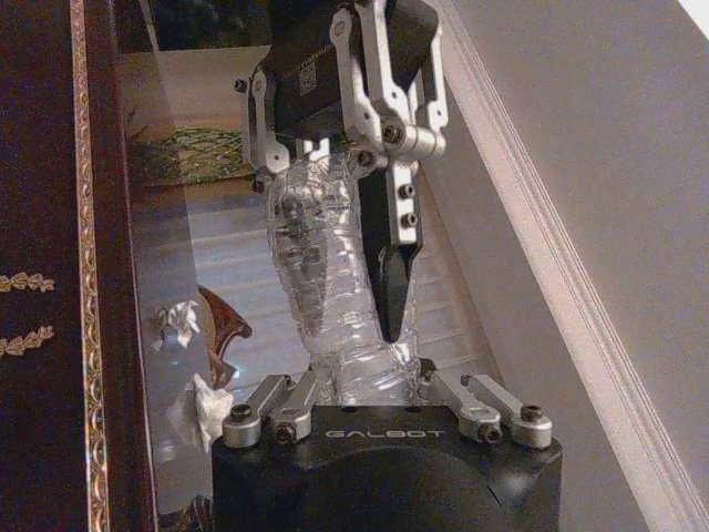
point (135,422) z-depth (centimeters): 29.4
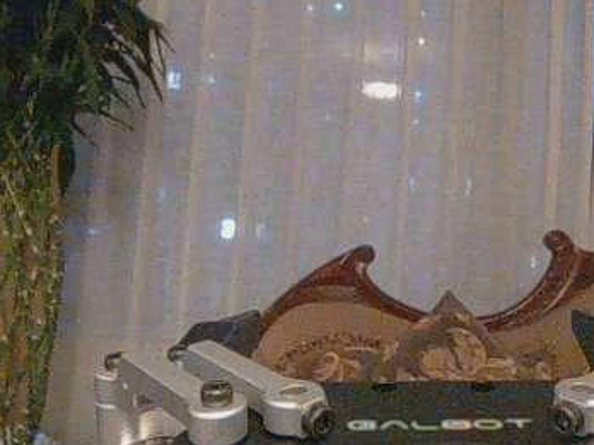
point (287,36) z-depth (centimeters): 254.8
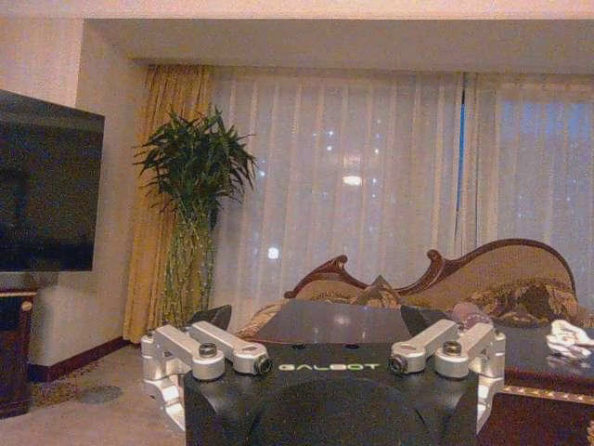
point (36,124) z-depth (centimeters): 199.5
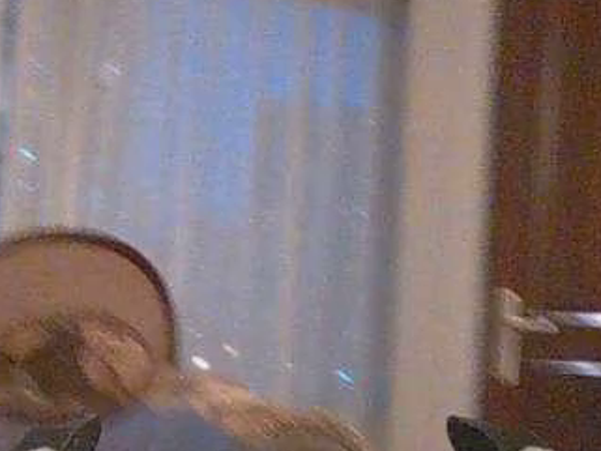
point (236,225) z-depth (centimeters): 278.9
